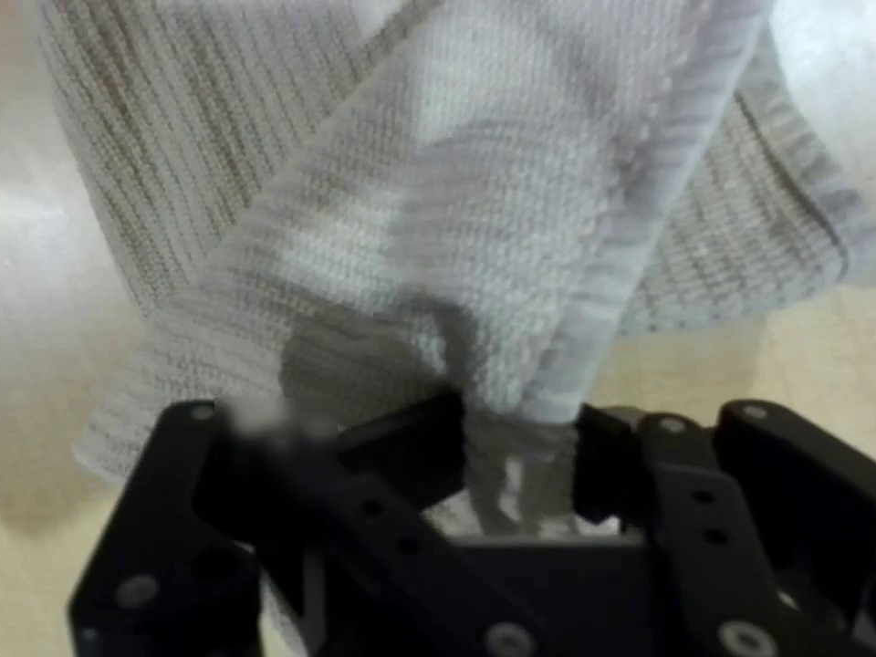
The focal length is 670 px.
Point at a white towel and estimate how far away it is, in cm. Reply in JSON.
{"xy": [490, 218], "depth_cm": 14.4}
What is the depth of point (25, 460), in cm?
28.1
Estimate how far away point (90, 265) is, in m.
0.24
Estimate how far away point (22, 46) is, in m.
0.22
